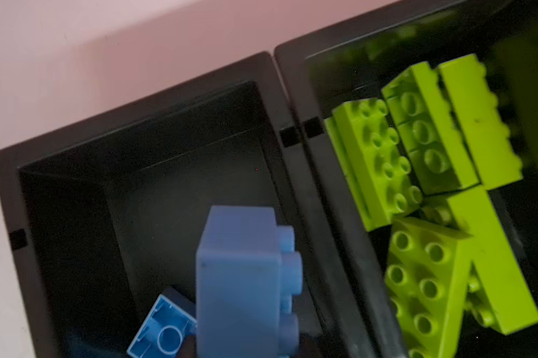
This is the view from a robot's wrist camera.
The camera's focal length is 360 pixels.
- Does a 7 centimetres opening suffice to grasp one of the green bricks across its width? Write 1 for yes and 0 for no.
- 1
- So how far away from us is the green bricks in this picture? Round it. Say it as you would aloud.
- Twenty centimetres.
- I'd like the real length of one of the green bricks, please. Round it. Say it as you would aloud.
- Six centimetres.
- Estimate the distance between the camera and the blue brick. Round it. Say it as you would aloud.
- Eight centimetres.
